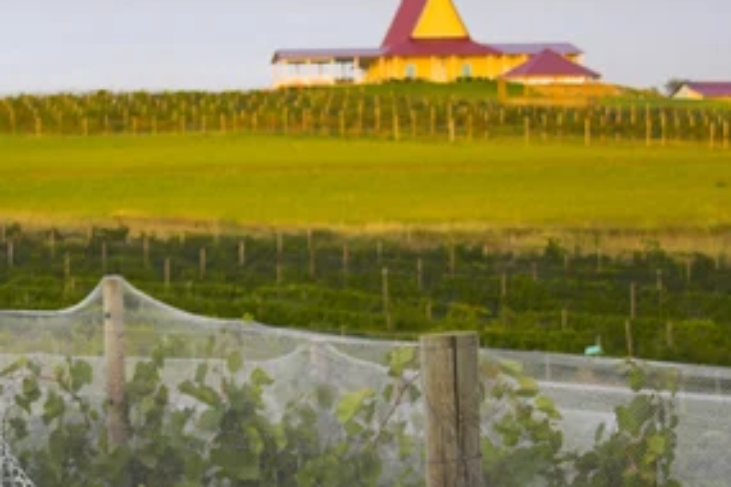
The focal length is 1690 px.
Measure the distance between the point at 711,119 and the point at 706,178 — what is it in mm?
16756

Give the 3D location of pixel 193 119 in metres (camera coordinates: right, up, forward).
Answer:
(-5.38, 3.90, 52.96)

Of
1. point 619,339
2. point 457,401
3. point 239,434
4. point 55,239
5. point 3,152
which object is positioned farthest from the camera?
point 3,152

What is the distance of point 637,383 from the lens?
213 inches

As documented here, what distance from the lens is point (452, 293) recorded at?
2354cm

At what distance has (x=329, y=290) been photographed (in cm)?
2335

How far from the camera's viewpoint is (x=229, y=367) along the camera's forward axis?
5602mm

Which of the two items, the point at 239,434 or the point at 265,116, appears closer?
the point at 239,434

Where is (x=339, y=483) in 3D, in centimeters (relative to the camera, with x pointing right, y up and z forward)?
(-8, -75, 527)

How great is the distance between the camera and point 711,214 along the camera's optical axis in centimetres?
3324

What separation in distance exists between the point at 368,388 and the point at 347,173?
112ft

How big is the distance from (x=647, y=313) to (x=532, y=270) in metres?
3.86

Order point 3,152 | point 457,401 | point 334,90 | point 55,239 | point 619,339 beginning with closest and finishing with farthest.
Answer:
point 457,401 < point 619,339 < point 55,239 < point 3,152 < point 334,90

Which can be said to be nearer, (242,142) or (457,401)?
(457,401)

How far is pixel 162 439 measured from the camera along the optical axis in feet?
18.1

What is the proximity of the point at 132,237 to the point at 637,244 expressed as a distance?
8.56 meters

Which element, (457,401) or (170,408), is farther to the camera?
(170,408)

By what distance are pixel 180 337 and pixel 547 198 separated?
98.6 feet

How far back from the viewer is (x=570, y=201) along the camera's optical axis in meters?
35.2

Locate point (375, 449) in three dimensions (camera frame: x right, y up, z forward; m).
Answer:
(0.03, -0.64, 5.28)

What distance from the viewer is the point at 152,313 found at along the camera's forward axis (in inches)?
238

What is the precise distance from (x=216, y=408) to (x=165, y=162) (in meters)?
36.5

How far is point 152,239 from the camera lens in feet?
94.9
